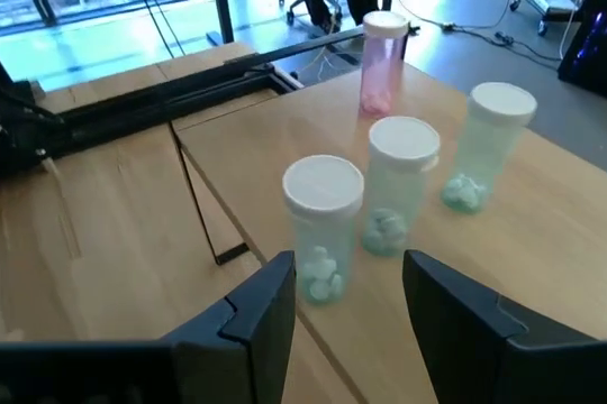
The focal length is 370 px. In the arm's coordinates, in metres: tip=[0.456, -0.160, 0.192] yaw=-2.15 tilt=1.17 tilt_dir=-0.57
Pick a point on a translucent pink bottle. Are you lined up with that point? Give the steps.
Translucent pink bottle: at (384, 24)
Where the gripper would land if it went straight down: (348, 341)
Offset right in the image ≈ 0.026 m
Offset up in the image ≈ 0.156 m
Image right, in the arm's axes = (cos(yaw), sin(yaw)) = (cos(-2.15), sin(-2.15)) = (-0.547, -0.837)
Image up, in the arm's axes = (-sin(yaw), cos(yaw)) = (0.837, -0.547)
Move = offset right × image right + offset up × image up = 0.026 × (-0.547, -0.837) + 0.156 × (0.837, -0.547) = (0.116, -0.107) m
Target = tip + move = (0.456, -0.160) + (0.116, -0.107) = (0.572, -0.267) m
Distance to move = √(0.116² + (-0.107)²) = 0.158 m
Lined up (within 0.02 m)? 0.158 ≥ 0.02, so no
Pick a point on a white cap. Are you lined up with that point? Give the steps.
White cap: at (322, 178)
Where the gripper would land if it went straight down: (348, 341)
Offset right in the image ≈ -0.010 m
Offset up in the image ≈ 0.026 m
Image right, in the arm's axes = (cos(yaw), sin(yaw)) = (cos(-2.15), sin(-2.15)) = (-0.547, -0.837)
Image up, in the arm's axes = (-sin(yaw), cos(yaw)) = (0.837, -0.547)
Move = offset right × image right + offset up × image up = -0.010 × (-0.547, -0.837) + 0.026 × (0.837, -0.547) = (0.027, -0.006) m
Target = tip + move = (0.456, -0.160) + (0.027, -0.006) = (0.483, -0.166) m
Distance to move = √(0.027² + (-0.006)²) = 0.028 m
Lined up (within 0.02 m)? 0.028 ≥ 0.02, so no
